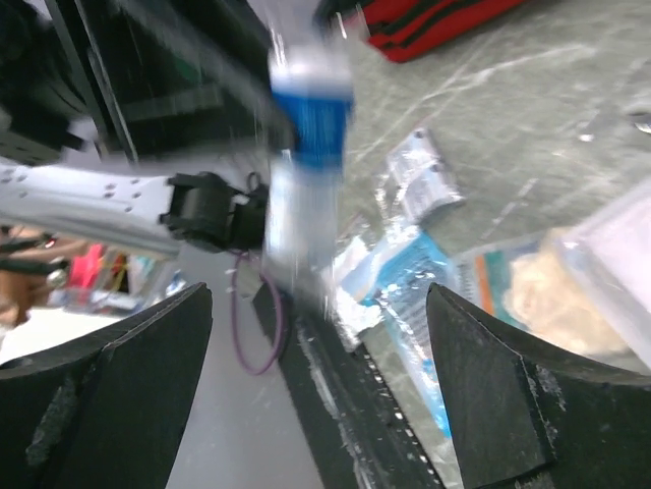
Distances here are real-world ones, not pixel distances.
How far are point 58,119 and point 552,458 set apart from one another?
305 millimetres

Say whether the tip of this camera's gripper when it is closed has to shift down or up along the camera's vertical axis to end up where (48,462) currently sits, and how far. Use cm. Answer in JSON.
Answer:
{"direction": "down", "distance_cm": 1.8}

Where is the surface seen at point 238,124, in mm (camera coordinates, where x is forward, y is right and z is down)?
(160, -38, -47)

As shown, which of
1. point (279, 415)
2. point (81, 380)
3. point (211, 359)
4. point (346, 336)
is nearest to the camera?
point (81, 380)

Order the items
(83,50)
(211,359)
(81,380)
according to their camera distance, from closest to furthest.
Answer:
(81,380)
(83,50)
(211,359)

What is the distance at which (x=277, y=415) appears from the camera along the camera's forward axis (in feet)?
1.517

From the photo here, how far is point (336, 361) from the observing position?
0.414 meters

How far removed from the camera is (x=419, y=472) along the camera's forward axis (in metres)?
0.316

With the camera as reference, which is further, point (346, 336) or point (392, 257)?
point (346, 336)

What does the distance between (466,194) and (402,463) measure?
9.19 inches

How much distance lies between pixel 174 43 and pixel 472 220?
26.4 centimetres

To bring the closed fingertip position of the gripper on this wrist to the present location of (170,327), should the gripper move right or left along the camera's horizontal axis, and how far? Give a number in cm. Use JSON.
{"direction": "left", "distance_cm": 4.0}

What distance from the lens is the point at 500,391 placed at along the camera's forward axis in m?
0.083

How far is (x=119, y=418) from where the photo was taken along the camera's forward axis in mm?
85

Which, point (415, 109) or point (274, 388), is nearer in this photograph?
point (415, 109)

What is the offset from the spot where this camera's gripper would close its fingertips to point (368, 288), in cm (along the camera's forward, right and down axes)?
(22.7, 3.9, 2.5)

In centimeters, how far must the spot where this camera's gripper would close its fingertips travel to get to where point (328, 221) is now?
3.8

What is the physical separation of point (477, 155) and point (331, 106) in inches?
9.43

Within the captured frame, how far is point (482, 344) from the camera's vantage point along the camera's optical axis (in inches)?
3.65

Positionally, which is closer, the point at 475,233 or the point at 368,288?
the point at 475,233

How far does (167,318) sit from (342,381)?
0.320 meters

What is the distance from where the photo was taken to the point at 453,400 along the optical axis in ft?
0.378

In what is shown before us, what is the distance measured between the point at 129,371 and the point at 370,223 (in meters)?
0.354

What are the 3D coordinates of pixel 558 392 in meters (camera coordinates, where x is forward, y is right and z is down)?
(0.061, 0.035, 0.023)

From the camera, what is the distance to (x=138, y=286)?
984 millimetres

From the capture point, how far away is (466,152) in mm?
360

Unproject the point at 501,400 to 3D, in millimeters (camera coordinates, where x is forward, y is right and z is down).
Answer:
(82, 35, 33)
